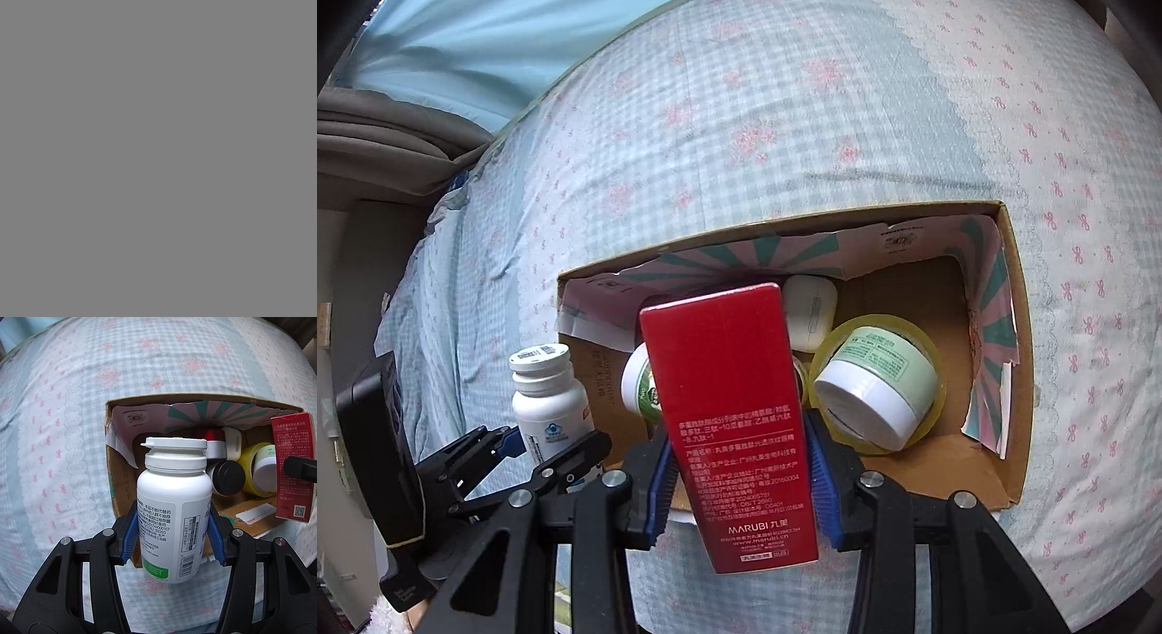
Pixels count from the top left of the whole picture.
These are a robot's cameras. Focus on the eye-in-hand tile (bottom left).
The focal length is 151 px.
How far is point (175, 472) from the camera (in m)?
0.07
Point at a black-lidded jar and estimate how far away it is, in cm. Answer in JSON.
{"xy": [228, 476], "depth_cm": 19.6}
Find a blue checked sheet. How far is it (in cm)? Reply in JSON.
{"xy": [51, 414], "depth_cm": 20.0}
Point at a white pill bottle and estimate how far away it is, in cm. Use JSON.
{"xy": [173, 507], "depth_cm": 7.3}
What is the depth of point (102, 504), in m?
0.21
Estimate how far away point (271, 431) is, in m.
0.26
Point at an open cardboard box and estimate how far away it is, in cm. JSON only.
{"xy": [117, 492], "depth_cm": 12.8}
